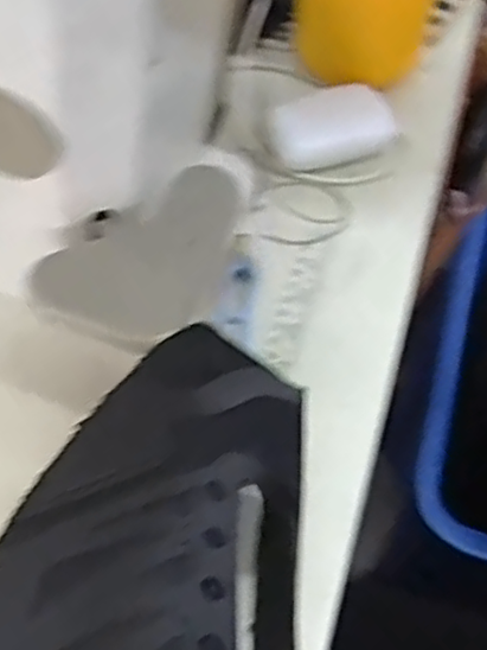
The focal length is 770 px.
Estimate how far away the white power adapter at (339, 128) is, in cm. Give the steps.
Edge pixels: (269, 146), (391, 108)
Real size ~ 8.5 cm
Size in the image = sqrt((391 - 269)**2 + (146 - 108)**2) = 128 px
Distance from the camera = focal length * real size / size in the image = 770 * 8.5 / 128 = 51.1 cm
